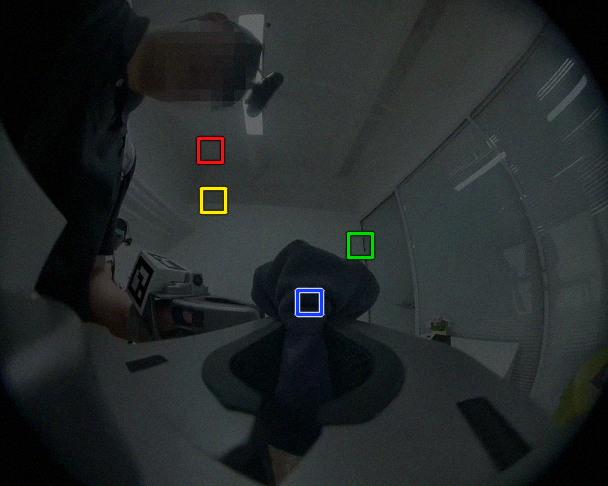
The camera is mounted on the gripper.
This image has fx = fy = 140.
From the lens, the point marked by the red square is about 2.03 metres away.
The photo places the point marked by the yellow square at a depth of 2.29 metres.
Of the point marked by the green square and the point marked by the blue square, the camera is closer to the point marked by the blue square.
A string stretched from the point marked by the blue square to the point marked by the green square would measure 2.35 metres.
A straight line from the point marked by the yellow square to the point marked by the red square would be 0.90 metres long.
